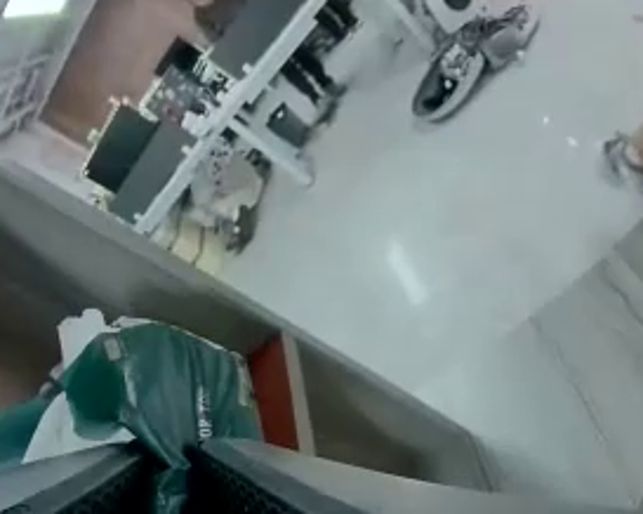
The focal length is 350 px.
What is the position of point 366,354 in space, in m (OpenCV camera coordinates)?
(0.187, 0.381, 1.470)

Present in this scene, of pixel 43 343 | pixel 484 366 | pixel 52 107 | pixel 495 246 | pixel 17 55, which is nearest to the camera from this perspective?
pixel 43 343

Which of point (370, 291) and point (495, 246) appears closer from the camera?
point (495, 246)

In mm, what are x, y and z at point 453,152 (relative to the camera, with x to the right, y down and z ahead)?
(607, -460, 1696)

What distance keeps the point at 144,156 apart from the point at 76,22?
9.024 ft

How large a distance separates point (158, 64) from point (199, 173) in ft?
6.175

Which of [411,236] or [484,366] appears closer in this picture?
[484,366]

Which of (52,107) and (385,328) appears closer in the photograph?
(385,328)

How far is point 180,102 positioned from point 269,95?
0.948 m

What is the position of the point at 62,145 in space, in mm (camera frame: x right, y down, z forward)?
(-2880, -1405, 3312)

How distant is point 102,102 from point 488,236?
4218mm

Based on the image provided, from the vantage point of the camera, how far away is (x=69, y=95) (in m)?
3.346

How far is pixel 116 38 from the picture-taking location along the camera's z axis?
3322 millimetres

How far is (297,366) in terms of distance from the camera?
0.659 feet

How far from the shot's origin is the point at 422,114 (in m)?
1.839

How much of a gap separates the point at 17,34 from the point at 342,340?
415.6 cm

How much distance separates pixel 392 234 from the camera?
5.640 ft

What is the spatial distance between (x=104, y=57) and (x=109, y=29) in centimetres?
34.1

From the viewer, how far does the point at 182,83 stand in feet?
7.038

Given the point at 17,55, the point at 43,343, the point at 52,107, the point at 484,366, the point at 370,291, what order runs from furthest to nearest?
the point at 52,107
the point at 17,55
the point at 370,291
the point at 484,366
the point at 43,343

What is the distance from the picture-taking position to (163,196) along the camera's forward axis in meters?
2.197

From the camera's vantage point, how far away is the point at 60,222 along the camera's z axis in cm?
14.3

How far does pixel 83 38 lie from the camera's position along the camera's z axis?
3154mm
